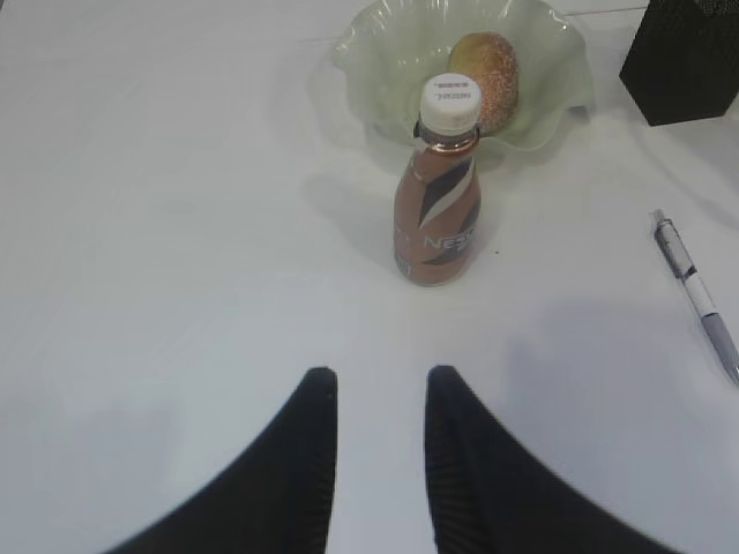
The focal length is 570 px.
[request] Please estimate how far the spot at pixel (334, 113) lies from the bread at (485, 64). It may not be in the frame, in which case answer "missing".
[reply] About 14 cm
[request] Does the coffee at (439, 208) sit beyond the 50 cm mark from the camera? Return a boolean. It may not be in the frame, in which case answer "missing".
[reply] False
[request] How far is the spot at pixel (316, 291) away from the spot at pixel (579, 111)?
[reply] About 30 cm
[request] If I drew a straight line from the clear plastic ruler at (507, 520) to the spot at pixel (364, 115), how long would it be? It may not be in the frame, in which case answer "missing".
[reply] missing
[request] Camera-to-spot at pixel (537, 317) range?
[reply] About 41 cm
